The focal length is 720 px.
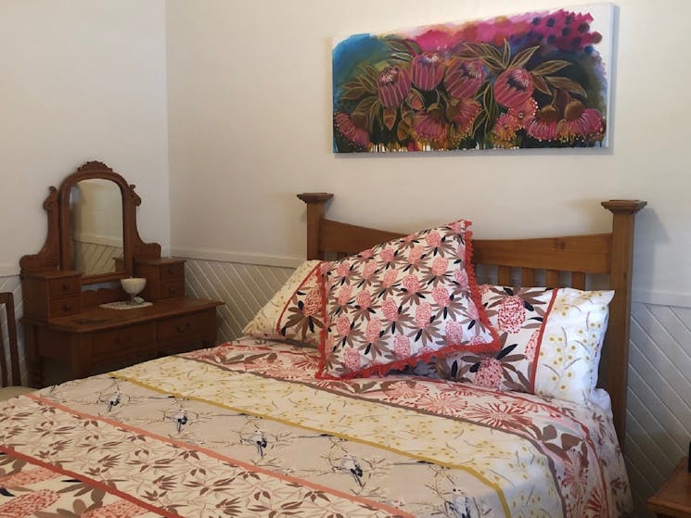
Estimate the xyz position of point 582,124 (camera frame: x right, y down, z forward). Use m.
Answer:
(0.82, -0.46, 2.50)

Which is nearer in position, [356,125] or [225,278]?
[356,125]

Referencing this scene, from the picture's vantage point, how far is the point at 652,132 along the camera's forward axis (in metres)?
2.41

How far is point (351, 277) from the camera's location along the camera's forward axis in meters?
2.59

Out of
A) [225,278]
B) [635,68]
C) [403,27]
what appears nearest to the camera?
[635,68]

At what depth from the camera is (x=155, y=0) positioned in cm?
363

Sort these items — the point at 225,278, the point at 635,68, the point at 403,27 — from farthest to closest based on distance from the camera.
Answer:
the point at 225,278
the point at 403,27
the point at 635,68

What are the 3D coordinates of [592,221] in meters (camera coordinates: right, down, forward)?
(0.87, -0.13, 2.55)

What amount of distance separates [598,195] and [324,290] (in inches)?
41.0

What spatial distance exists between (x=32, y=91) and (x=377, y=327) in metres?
1.87

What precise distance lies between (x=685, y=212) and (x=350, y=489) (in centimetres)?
149

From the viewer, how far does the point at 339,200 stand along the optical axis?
3.18 metres

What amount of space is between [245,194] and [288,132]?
1.30 ft

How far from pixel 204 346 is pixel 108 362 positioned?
569 millimetres

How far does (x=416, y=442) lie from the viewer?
6.21 feet

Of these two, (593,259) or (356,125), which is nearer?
(593,259)

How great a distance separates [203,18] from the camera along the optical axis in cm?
353

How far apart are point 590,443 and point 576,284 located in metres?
0.61

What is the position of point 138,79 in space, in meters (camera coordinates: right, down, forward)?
(-1.02, -0.89, 3.58)

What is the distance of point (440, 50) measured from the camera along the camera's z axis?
9.07 feet

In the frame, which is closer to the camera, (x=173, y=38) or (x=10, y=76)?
(x=10, y=76)

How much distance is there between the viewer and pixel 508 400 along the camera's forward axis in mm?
2215

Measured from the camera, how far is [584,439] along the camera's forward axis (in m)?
2.09
